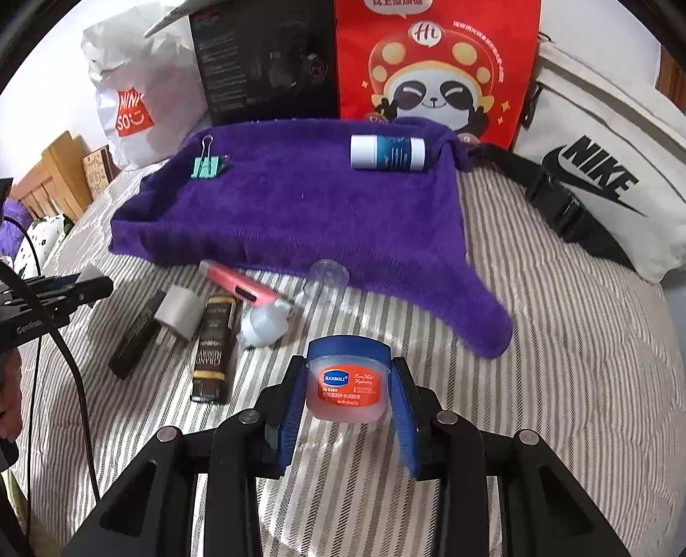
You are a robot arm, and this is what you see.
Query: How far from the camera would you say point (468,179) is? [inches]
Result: approx. 11.0 inches
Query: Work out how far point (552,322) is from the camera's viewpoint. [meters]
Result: approx. 0.168 meters
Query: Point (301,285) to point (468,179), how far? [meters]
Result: approx. 0.223 meters
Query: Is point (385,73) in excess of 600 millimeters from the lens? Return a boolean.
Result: false
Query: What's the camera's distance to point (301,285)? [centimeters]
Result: approx. 19.9 centimeters
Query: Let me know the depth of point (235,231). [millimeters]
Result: approx. 184 millimeters
